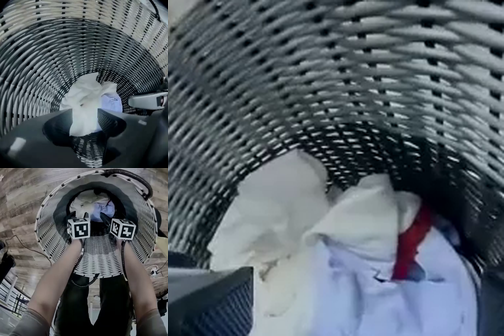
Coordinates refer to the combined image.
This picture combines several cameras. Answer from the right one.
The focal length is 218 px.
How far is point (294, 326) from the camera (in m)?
0.187
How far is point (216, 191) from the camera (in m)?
0.224
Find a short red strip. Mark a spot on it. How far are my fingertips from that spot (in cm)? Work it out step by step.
Where the fingertips would meet: at (350, 271), depth ≈ 10.7 cm
Short red strip: at (411, 239), depth ≈ 17.3 cm
Ahead = object depth − fingertip depth = 17.3 − 10.7 = 6.6 cm
Right of the fingertips ≈ 4.6 cm
Down from the fingertips ≈ 0.6 cm
Distance = √(ahead² + right² + down²) = √(6.6² + 4.6² + 0.6²) = 8.1 cm
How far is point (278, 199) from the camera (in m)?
0.198
